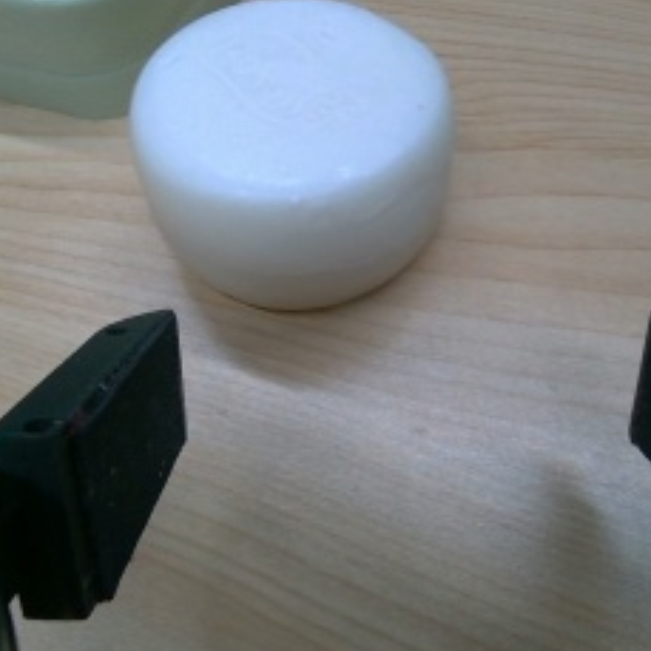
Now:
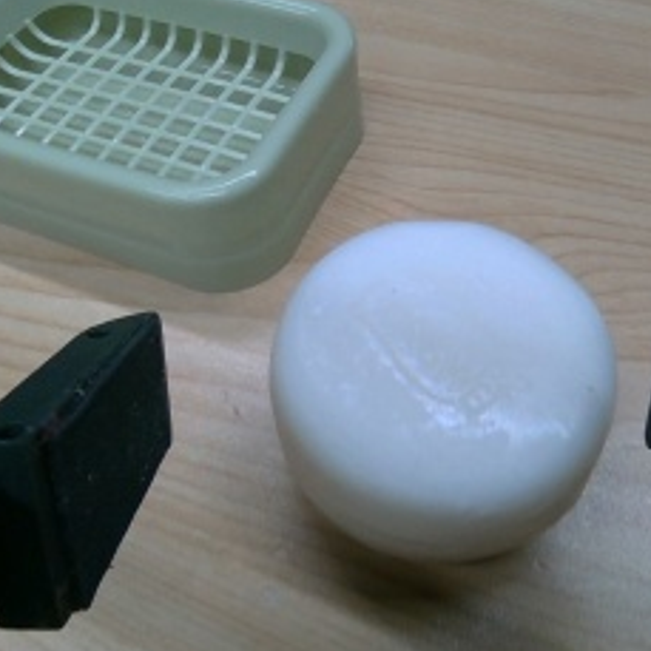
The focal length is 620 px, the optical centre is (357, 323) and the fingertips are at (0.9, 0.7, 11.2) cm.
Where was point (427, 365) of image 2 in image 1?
[269, 101]
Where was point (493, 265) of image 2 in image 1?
[336, 24]
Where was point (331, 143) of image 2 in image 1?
out of view
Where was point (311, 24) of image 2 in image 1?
out of view
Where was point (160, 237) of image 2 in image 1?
[38, 55]
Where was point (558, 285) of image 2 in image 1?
[397, 37]
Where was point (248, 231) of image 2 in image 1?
[125, 42]
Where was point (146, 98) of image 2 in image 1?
out of view
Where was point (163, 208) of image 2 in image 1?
[36, 15]
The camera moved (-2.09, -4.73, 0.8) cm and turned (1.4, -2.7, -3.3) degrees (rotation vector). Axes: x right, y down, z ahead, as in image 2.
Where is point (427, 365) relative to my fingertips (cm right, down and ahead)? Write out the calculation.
Same point in image 1: (269, 101)
Lens distortion: small
With the camera's turn undone = (269, 101) rotated by (-1.4, 2.7, 3.3) degrees = (312, 115)
Shift in y = 115 - 365 = -250 px
Pixels from centre = 115 - 323 = -208 px
Depth = (focal length * move down - pixels from centre * move ahead) / shift = (620 * (-4.73) - (-208) * 0.8) / (-250) = (-2932.6 - (-166.4)) / (-250) = -2766.2 / (-250) = 11.1 cm
Right of the camera = (x - centre x) * depth / focal length = (427 - 357) * 11.1 / 620 = 1.3 cm
Down from the camera = (y - centre y) * depth / focal length = (365 - 323) * 11.1 / 620 = 0.8 cm
From the fingertips = (right, down, depth) - fingertips = (1.3, 0.8, 11.1) - (0.9, 0.7, 11.2) = (0.4, 0.1, -0.1) cm
Between the fingers? yes
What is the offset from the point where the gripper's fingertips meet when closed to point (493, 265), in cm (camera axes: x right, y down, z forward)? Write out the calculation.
Same point in image 1: (336, 24)
Lens distortion: small
With the camera's turn undone = (336, 24) rotated by (-1.4, 2.7, 3.3) degrees = (382, 43)
Shift in y = 43 - 265 = -222 px
Pixels from centre = 43 - 323 = -280 px
Depth = (focal length * move down - pixels from centre * move ahead) / shift = (620 * (-4.73) - (-280) * 0.8) / (-222) = (-2932.6 - (-224)) / (-222) = -2708.6 / (-222) = 12.2 cm
Right of the camera = (x - centre x) * depth / focal length = (493 - 357) * 12.2 / 620 = 2.7 cm
Down from the camera = (y - centre y) * depth / focal length = (265 - 323) * 12.2 / 620 = -1.1 cm
From the fingertips = (right, down, depth) - fingertips = (2.7, -1.1, 12.2) - (0.9, 0.7, 11.2) = (1.8, -1.8, 1.0) cm
Between the fingers? maybe
